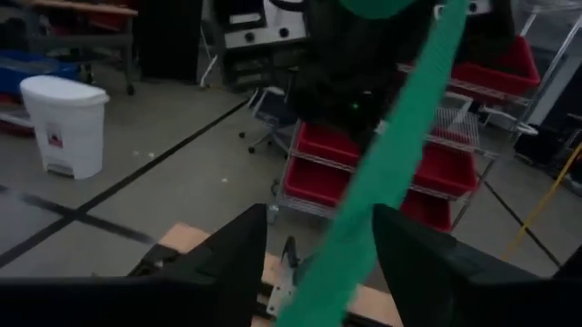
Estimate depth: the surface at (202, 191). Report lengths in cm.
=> 231.3
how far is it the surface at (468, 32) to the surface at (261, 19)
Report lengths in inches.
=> 5.5
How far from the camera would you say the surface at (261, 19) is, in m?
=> 0.185
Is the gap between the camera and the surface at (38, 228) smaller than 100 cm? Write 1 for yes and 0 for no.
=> 0
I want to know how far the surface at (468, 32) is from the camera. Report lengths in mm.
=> 198
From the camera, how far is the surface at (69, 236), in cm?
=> 162.2
